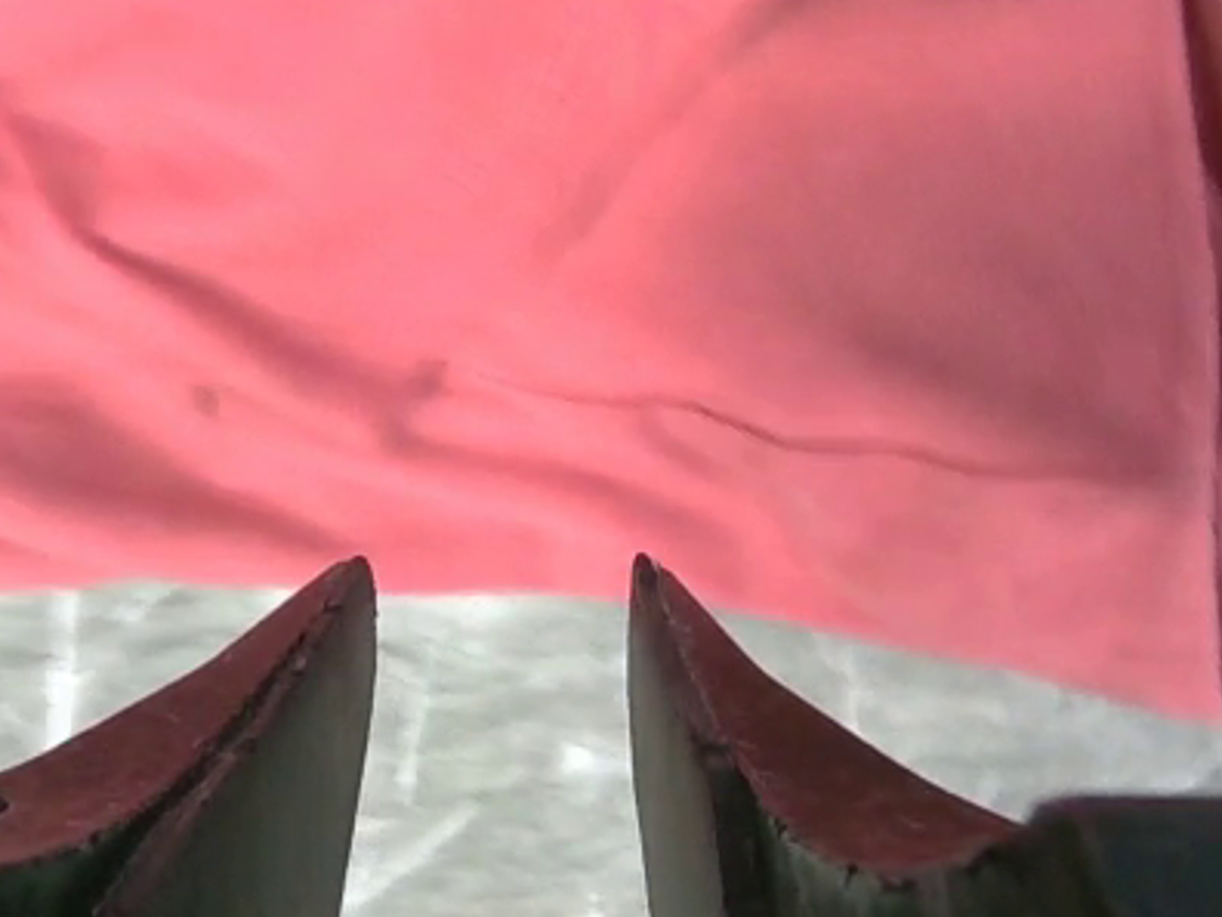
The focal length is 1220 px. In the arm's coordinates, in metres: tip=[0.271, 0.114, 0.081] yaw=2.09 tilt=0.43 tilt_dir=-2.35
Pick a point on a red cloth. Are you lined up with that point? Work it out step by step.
Red cloth: pixel (498, 146)
Spot straight below the gripper: (563, 368)
Gap right in the picture ≈ -0.011 m
Gap up in the picture ≈ 0.039 m
Picture right, in the arm's axes = (cos(yaw), sin(yaw)) = (cos(2.09), sin(2.09)) = (-0.496, 0.868)
Picture up, in the arm's axes = (-sin(yaw), cos(yaw)) = (-0.868, -0.496)
Move = gap right × picture right + gap up × picture up = -0.011 × (-0.496, 0.868) + 0.039 × (-0.868, -0.496) = (-0.028, -0.029) m
Goal = tip + move = (0.271, 0.114) + (-0.028, -0.029) = (0.243, 0.085) m
Length of the move = √((-0.028)² + (-0.029)²) = 0.040 m
Lined up (within 0.02 m)? 0.040 ≥ 0.02, so no
